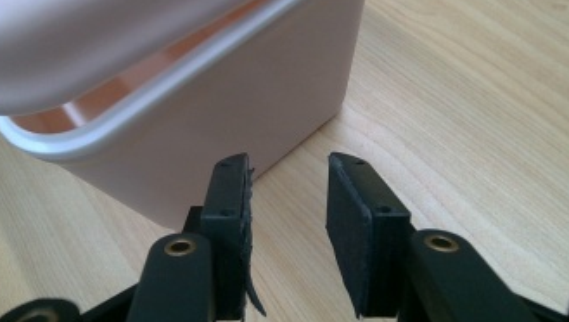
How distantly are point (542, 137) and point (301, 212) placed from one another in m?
0.155

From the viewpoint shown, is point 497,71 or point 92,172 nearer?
point 92,172

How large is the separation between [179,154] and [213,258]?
84 mm

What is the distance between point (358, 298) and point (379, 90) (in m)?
0.201

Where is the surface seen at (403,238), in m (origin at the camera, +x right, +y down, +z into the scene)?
(0.023, 0.015, 0.075)

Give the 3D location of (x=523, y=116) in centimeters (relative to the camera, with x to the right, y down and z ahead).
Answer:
(15.0, -2.8, 24.7)

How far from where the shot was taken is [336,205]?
9.6 cm

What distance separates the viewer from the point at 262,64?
142mm

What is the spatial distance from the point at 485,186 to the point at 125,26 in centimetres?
21.6

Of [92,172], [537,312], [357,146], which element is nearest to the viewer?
[537,312]

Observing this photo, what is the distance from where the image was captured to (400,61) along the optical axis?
0.879 ft

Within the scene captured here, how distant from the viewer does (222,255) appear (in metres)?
0.074

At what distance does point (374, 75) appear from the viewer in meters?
0.265

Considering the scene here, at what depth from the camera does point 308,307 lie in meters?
0.207

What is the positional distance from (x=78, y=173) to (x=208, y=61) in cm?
5.7

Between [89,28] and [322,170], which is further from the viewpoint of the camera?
[322,170]

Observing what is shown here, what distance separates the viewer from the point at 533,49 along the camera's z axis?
0.266 m

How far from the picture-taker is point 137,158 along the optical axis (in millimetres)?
128

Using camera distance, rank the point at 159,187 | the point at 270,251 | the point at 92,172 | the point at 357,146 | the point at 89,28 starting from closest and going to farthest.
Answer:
the point at 89,28, the point at 92,172, the point at 159,187, the point at 270,251, the point at 357,146

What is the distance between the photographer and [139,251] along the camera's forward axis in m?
0.225

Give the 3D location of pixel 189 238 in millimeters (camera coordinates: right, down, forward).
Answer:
(-18, 15, 71)

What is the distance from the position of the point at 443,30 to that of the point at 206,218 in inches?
10.33

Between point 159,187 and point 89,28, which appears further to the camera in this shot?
point 159,187
